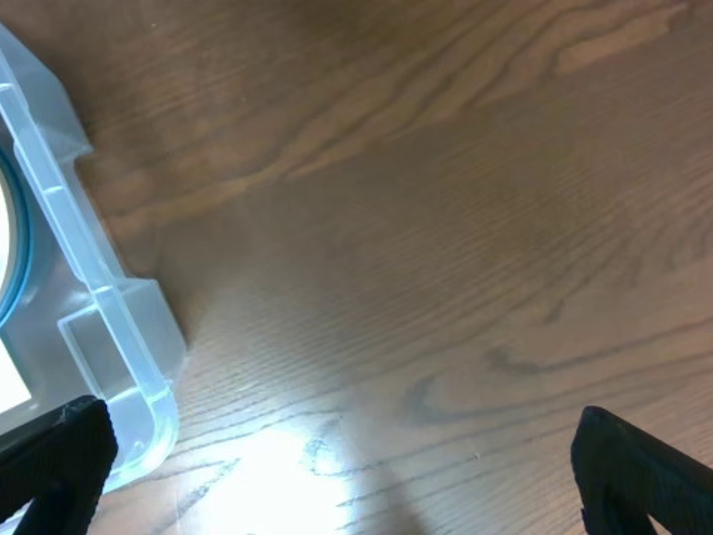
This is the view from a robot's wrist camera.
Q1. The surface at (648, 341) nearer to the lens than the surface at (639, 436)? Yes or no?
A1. No

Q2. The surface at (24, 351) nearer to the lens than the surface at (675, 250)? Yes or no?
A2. Yes

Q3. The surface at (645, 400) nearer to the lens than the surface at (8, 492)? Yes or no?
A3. No

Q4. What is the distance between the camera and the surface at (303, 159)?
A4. 35.3 cm

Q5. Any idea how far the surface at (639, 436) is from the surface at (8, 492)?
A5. 9.6 cm

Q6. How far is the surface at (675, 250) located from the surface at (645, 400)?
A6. 12.2 cm

